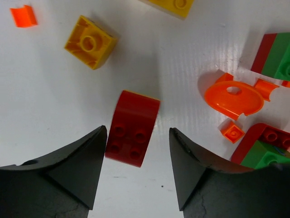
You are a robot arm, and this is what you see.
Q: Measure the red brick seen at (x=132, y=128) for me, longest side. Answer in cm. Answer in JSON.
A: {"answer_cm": 5.5}
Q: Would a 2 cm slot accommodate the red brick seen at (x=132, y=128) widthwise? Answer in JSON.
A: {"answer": false}
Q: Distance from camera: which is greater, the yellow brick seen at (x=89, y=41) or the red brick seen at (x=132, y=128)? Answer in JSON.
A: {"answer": "yellow brick"}
